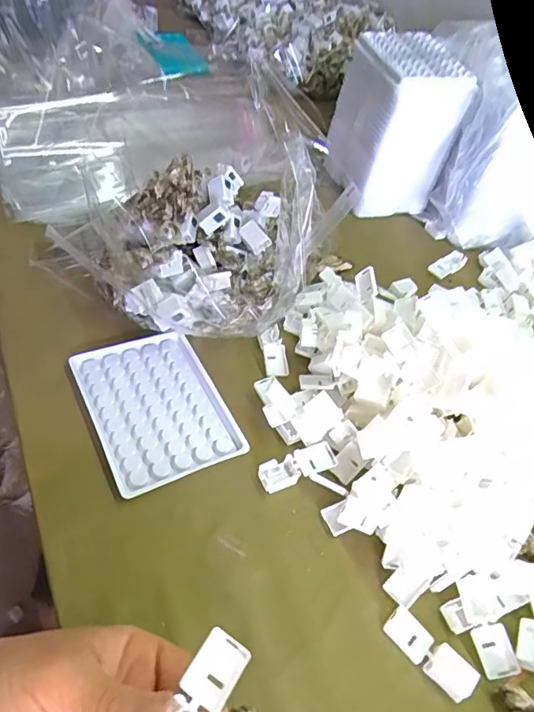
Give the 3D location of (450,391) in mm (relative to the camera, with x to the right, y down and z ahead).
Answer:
(127, 24, 361)

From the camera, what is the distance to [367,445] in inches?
14.07

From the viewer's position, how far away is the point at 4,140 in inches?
21.04

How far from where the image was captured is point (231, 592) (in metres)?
0.310

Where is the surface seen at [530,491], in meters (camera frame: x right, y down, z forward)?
(0.183, 0.094, 0.361)

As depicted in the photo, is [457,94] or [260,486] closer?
[260,486]

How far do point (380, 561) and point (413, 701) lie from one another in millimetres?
76

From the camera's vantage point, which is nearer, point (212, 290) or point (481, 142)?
point (212, 290)

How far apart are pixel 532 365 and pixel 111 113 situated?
52.6 cm

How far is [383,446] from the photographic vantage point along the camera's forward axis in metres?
0.359

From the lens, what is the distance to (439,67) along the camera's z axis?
0.534 meters

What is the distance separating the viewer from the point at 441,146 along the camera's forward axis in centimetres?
57.4

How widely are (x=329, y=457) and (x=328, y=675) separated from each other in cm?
13.6

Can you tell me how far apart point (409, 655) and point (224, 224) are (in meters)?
0.342

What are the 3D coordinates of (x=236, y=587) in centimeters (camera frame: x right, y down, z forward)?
(-1.8, 13.9, 31.3)

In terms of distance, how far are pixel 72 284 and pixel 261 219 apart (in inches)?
6.99

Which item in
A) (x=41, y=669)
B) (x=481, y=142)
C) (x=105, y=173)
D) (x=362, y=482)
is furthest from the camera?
(x=105, y=173)

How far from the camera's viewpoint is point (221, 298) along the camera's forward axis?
42.9 centimetres

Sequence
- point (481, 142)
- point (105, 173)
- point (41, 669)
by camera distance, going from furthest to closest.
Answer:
point (105, 173)
point (481, 142)
point (41, 669)

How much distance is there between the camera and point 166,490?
0.344m

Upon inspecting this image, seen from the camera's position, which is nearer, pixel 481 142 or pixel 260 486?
pixel 260 486

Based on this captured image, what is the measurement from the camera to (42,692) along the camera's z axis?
209mm

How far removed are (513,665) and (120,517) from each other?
0.250 meters
